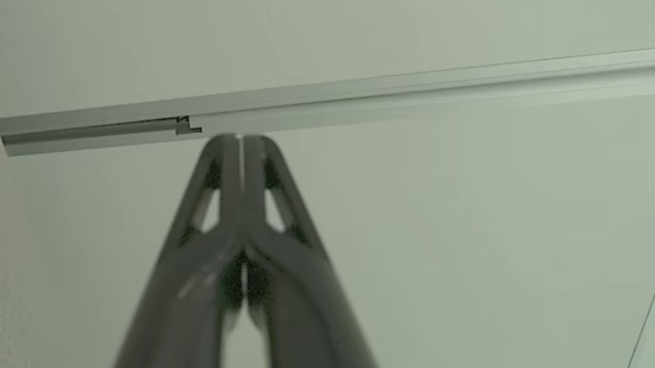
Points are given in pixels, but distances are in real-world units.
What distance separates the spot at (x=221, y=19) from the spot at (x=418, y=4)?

Roughly 20 cm in a straight line.

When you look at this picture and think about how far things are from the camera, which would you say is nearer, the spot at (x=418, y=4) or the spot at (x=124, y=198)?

Looks like the spot at (x=418, y=4).

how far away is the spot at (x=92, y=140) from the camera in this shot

67 cm.

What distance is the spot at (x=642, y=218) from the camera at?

The camera is 83 cm from the spot at (x=642, y=218).

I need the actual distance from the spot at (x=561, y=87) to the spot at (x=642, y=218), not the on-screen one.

approx 24 cm

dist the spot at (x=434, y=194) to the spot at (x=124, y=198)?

About 37 cm, straight-line.

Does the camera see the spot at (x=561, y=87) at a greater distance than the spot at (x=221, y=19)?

Yes.

